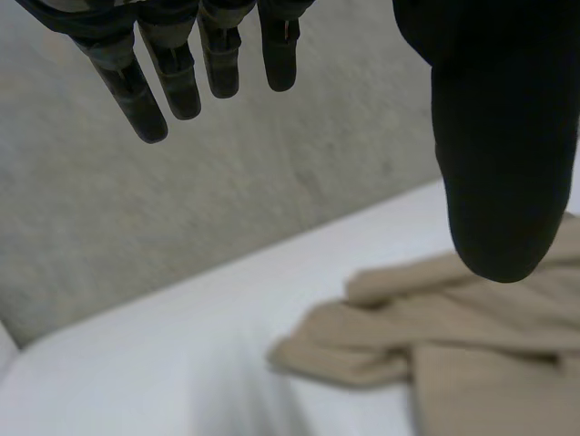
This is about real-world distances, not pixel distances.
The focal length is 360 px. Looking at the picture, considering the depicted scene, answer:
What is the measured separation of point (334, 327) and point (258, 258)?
0.880 feet

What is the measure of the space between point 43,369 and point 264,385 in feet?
1.237

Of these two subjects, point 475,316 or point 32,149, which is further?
point 32,149

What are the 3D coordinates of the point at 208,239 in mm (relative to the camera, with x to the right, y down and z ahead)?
(-158, 41, 691)

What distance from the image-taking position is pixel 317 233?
0.733 metres

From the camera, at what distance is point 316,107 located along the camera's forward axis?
696 mm

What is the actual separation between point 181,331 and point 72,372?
16.6cm

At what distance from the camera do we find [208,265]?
27.61 inches

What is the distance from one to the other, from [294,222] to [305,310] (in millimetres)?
245

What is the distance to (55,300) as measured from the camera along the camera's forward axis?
25.02 inches

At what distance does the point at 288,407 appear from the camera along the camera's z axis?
1.276ft

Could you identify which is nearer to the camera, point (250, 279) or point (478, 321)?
point (478, 321)

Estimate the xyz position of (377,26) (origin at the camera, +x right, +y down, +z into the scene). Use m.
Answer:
(0.171, -0.373, 0.696)

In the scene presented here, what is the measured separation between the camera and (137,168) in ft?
2.057

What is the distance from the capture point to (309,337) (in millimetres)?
466

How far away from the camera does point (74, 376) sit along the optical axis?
0.518m

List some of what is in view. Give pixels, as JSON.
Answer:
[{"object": "shorts", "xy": [454, 337]}]
